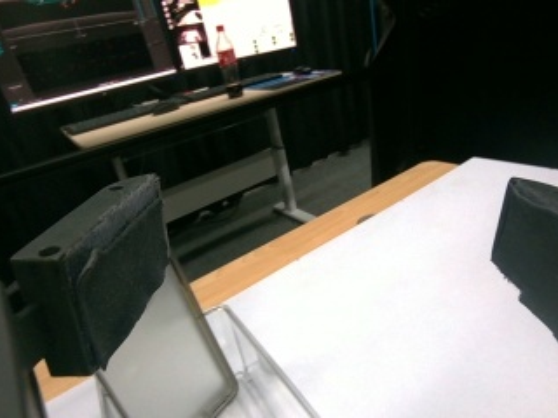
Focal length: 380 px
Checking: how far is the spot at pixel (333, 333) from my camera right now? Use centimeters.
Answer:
I'd estimate 35.1 centimeters.
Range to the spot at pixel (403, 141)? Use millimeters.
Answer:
That's 1583 millimeters.
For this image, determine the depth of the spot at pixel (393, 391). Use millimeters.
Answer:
About 284 millimeters from the camera.
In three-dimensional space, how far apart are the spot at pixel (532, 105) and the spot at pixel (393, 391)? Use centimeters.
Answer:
Approximately 121.8 centimeters.
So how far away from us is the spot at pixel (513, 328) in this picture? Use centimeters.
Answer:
That's 30.9 centimeters.
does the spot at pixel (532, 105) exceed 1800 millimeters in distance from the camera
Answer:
no
